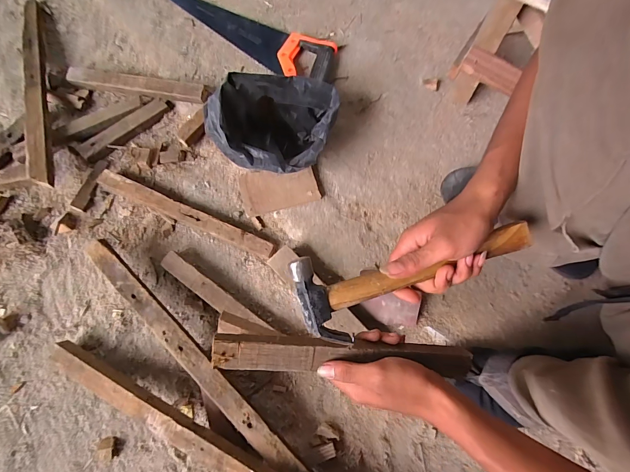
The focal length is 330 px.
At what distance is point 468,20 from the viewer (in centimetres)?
69.8

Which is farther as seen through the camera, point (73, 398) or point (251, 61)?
point (251, 61)

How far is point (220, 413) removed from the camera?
45.5 cm

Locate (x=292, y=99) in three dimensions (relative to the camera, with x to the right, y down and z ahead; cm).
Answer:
(-3.4, -22.6, 55.5)

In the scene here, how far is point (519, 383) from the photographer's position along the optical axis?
1.143 ft

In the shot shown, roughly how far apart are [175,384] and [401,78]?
67.9cm

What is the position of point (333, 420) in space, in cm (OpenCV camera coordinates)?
(3.0, 27.4, 48.2)

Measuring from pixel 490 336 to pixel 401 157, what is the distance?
13.35 inches

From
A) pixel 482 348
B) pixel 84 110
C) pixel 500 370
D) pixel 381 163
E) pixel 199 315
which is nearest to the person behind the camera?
pixel 500 370

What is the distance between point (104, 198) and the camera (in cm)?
60.4

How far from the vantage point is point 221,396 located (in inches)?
18.00

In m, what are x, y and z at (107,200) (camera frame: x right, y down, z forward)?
(-0.359, -0.061, 0.603)

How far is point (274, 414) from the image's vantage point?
490 millimetres

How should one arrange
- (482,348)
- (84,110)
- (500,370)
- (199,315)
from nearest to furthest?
(500,370)
(482,348)
(199,315)
(84,110)

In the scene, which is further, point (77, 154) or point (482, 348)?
point (77, 154)

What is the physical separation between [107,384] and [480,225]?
0.520m

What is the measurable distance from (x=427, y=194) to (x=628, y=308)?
0.313 m

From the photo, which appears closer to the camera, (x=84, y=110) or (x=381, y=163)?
(x=381, y=163)

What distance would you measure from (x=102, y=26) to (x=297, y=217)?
0.584 meters

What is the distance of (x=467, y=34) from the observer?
0.687 m

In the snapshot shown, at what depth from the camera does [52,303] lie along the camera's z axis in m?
0.553

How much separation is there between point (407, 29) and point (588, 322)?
2.131 feet

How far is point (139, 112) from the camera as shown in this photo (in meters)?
0.635
